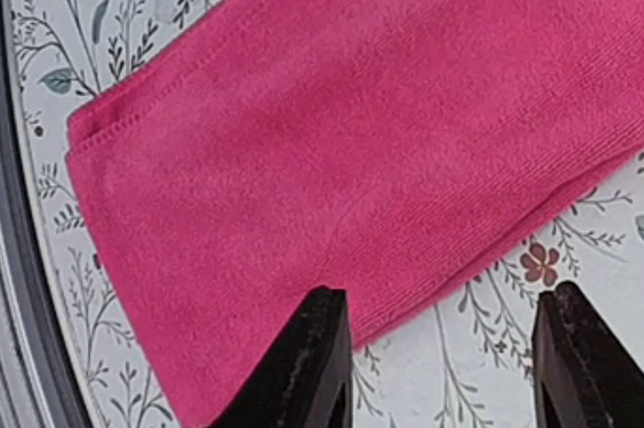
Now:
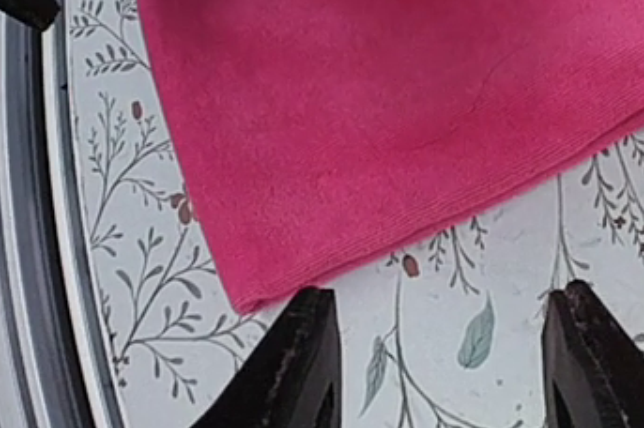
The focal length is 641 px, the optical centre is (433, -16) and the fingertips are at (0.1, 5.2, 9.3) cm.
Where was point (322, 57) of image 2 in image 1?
[208, 213]
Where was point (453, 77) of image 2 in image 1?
[311, 228]
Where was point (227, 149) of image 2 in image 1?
[153, 300]
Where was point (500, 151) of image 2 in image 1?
[361, 295]
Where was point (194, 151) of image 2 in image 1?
[131, 303]
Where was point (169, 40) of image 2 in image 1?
[97, 206]
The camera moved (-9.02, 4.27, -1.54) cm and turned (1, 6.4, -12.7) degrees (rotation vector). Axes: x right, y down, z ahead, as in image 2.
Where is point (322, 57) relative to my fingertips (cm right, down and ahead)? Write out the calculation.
In image 1: (208, 213)
Lens distortion: too large to triangulate
Estimated depth ≈ 23.3 cm
Right of the camera = (x − centre x) × depth ÷ focal length = (322 − 433) × 23.3 ÷ 641 = -4.0 cm
Down from the camera = (y − centre y) × depth ÷ focal length = (57 − (-16)) × 23.3 ÷ 641 = 2.7 cm
From the fingertips = (right, down, depth) − fingertips = (-4.0, 2.7, 23.3) − (0.1, 5.2, 9.3) = (-4.1, -2.5, 14.0) cm
If I closed now, would that point be between the fingertips? no
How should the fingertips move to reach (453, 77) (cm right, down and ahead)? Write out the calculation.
In image 1: (311, 228)
Lens distortion: significant, but it mostly cancels in the depth
Without the rotation = (311, 228) rotated by (-1, -6.4, 12.7) degrees = (180, 207)
Disparity in x = 180 − 453 = -273 px
Pixels from centre = 180 − 433 = -253 px
Depth = (focal length × move right − pixels from centre × move ahead) ÷ disparity = (641 × (-9.02) − (-253) × (-1.54)) ÷ (-273) = (-5781.82 − 389.62) ÷ (-273) = -6171.44 ÷ (-273) = 22.6 cm
Right of the camera = (x − centre x) × depth ÷ focal length = (453 − 433) × 22.6 ÷ 641 = 0.7 cm
Down from the camera = (y − centre y) × depth ÷ focal length = (77 − (-16)) × 22.6 ÷ 641 = 3.3 cm
From the fingertips = (right, down, depth) − fingertips = (0.7, 3.3, 22.6) − (0.1, 5.2, 9.3) = (0.6, -1.9, 13.3) cm
If I closed now, would that point be between the fingertips? no
